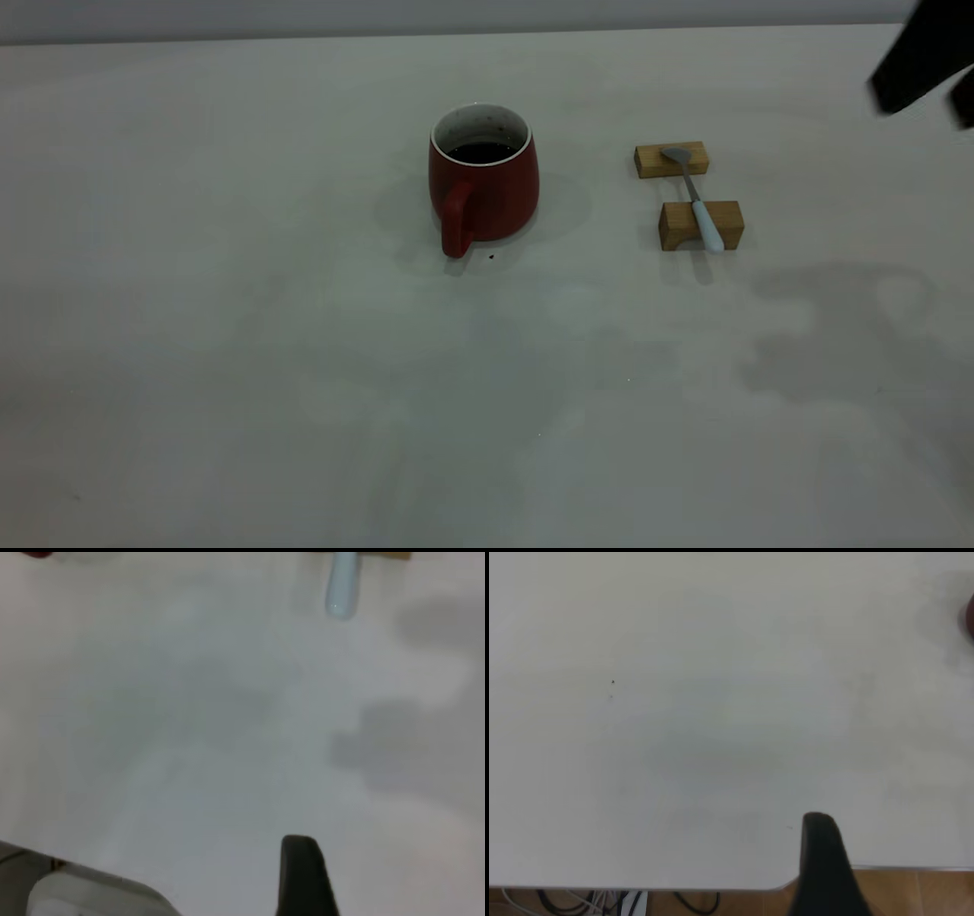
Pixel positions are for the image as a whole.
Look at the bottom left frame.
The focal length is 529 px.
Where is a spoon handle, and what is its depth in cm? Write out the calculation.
Location: (345, 574)
Edge pixels: (332, 564), (358, 567)
Span in the image = √((358 - 332)² + (567 - 564)²) = 26 px
Physical span ≈ 1.6 cm
Distance = focal length × physical span / span in the image = 529 × 1.6 / 26 = 32.6 cm
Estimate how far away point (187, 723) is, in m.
0.382
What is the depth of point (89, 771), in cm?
41.1
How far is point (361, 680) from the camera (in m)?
0.342
